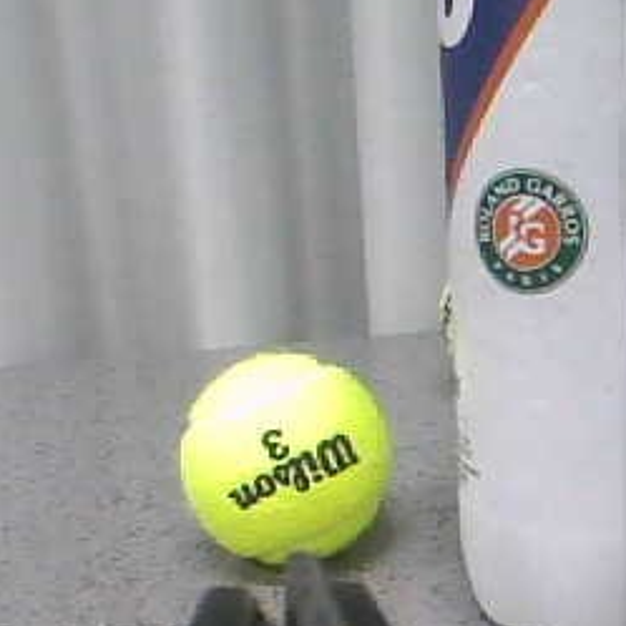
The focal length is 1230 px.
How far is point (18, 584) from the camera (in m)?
0.403
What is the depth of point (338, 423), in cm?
37.5
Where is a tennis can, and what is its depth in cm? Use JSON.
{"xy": [584, 265], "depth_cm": 29.1}
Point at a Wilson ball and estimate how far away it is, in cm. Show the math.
Location: (282, 458)
Edge pixels: (179, 470), (391, 443)
Span in pixels = sqrt((391 - 179)^2 + (470 - 443)^2) = 214 px
Physical span ≈ 6.7 cm
Depth = focal length * physical span / span in pixels = 1230 * 6.7 / 214 = 38.5 cm
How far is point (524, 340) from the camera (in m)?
0.303
